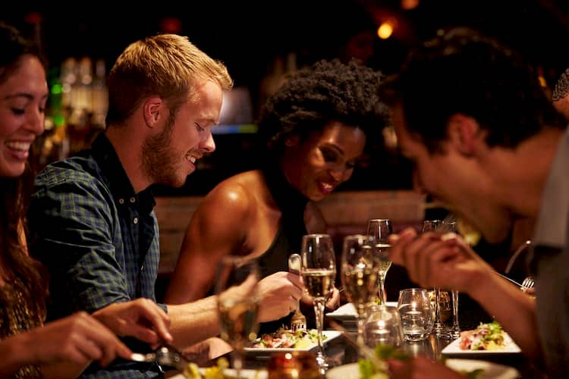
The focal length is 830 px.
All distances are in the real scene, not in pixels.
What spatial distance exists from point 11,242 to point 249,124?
4.93 metres

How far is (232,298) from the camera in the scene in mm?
1520

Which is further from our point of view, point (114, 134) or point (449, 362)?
point (114, 134)

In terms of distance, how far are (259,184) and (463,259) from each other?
176 centimetres

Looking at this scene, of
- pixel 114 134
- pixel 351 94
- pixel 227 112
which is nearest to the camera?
pixel 114 134

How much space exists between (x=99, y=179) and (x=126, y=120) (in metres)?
0.25

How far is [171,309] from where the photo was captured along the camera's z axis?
7.64 ft

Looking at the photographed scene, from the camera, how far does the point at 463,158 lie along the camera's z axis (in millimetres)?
1608

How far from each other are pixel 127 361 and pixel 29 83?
0.81 metres

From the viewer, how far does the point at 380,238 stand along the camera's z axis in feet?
8.62

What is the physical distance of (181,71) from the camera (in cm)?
261

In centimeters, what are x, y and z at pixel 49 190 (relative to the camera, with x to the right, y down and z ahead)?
(-65, 0, 229)

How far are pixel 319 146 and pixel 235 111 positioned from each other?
363 cm

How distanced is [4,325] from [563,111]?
2.28m

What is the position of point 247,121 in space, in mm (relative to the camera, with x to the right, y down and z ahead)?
(-309, -570, 6941)

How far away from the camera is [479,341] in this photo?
218cm

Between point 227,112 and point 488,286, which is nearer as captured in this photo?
point 488,286

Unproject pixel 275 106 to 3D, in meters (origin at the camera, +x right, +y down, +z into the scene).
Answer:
(-0.04, -0.37, 3.66)

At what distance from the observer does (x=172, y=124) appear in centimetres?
263

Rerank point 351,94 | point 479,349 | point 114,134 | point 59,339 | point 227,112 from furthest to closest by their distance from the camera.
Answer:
point 227,112
point 351,94
point 114,134
point 479,349
point 59,339

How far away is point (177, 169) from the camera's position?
2701 mm

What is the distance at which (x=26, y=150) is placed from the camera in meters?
1.97

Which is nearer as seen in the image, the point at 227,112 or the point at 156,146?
the point at 156,146
